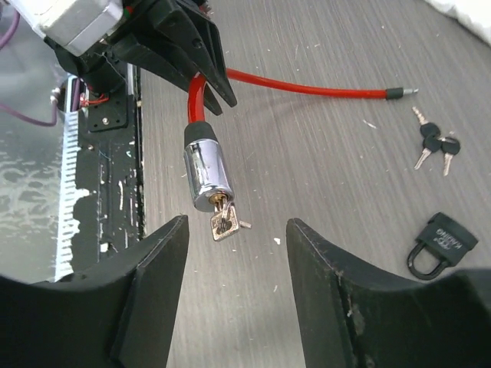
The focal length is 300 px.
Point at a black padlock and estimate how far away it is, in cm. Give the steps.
Pixel: (441, 244)
Edge pixels: (416, 276), (459, 224)
Span in pixels = sqrt((459 - 416)^2 + (276 - 224)^2) = 67 px
Actual span: about 8.8 cm
Distance = focal length * actual span / span in pixels = 300 * 8.8 / 67 = 39.4 cm
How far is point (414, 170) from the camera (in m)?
0.447
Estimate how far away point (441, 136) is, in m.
0.461
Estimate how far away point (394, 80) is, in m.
0.509
